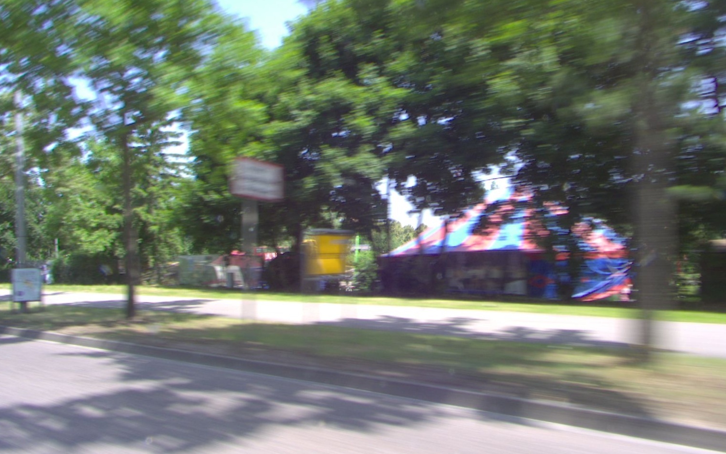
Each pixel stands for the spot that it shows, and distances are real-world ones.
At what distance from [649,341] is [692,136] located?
376 inches

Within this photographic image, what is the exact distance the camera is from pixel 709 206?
12795 mm

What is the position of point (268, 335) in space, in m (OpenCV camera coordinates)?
(-1.65, 1.84, 8.28)

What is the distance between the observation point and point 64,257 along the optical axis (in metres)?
36.1

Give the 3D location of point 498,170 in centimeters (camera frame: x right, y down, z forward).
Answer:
(696, -276, 2390)

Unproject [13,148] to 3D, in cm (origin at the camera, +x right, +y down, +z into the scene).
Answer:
(-1073, -230, 1534)

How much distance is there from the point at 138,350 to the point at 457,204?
11.3 meters

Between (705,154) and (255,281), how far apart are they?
72.0 feet

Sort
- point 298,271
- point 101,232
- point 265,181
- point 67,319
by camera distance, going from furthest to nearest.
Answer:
point 101,232 > point 298,271 > point 67,319 > point 265,181

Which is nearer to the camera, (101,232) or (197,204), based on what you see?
(197,204)

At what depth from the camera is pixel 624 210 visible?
14.3 metres

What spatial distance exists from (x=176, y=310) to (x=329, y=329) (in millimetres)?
5854

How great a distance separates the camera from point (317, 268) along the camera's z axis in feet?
22.6

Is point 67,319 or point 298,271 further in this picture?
point 298,271

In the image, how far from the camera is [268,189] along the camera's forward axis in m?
7.98

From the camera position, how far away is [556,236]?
552 inches

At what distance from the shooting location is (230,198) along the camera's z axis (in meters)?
21.3

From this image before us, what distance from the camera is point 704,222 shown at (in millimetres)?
12695

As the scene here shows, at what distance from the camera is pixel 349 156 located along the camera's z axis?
16601mm

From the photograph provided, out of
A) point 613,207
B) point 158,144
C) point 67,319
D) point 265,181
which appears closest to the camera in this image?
point 265,181

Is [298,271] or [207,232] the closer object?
[207,232]

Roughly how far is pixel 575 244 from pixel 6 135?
17973 mm

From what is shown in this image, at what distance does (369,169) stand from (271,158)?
13.1ft
